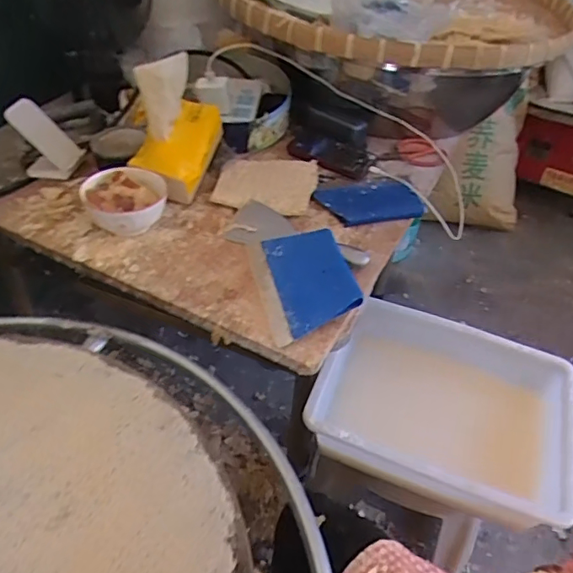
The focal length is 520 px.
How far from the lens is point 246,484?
3.550ft

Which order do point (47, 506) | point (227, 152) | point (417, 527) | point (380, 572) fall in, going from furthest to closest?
point (417, 527)
point (227, 152)
point (380, 572)
point (47, 506)

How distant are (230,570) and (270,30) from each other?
2.764 ft

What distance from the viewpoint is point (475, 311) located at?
1.513 meters

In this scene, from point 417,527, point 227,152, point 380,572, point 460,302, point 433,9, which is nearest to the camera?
point 380,572

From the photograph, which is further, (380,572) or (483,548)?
(483,548)

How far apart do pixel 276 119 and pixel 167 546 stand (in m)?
0.765

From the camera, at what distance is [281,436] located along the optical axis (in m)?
1.193

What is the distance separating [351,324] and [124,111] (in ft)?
2.357

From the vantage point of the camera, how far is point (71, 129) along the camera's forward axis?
3.309 feet

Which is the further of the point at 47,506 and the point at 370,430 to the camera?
the point at 370,430

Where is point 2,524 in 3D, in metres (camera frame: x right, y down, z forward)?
(-0.240, 0.202, 0.443)

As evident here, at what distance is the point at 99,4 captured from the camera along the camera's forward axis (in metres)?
1.066

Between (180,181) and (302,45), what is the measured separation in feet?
1.149

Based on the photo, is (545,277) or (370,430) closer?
(370,430)

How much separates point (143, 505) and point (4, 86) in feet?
3.152

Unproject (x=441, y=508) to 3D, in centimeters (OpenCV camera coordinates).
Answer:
(22.8, 32.7, 77.1)

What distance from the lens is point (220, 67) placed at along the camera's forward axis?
1.134 meters

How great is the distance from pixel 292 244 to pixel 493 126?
3.601ft

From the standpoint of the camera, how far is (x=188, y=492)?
0.474m

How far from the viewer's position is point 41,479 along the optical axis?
1.553ft

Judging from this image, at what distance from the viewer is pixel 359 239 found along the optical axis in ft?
2.627

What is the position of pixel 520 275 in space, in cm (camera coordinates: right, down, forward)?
(72.9, -3.5, 163.2)
